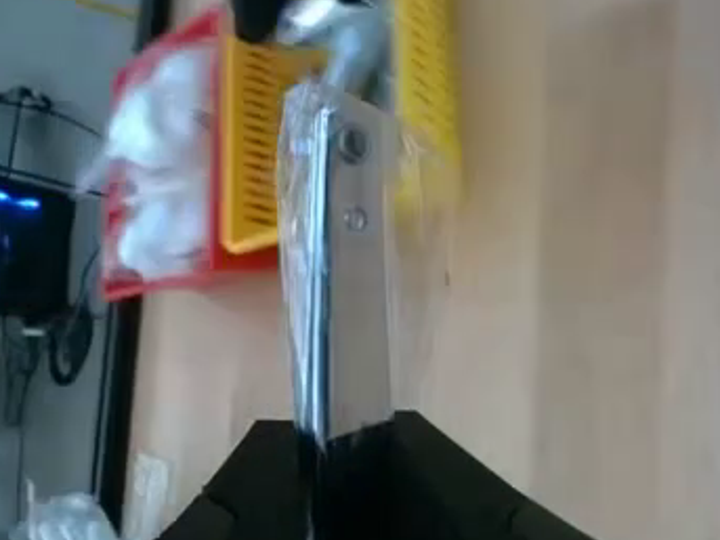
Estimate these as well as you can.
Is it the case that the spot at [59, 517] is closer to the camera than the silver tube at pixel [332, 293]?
No
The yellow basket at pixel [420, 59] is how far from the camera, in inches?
11.3
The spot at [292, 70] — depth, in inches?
14.8
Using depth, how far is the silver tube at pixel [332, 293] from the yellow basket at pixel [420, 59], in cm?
21.1
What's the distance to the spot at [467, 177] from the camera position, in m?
0.311
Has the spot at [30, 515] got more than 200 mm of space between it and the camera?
Yes
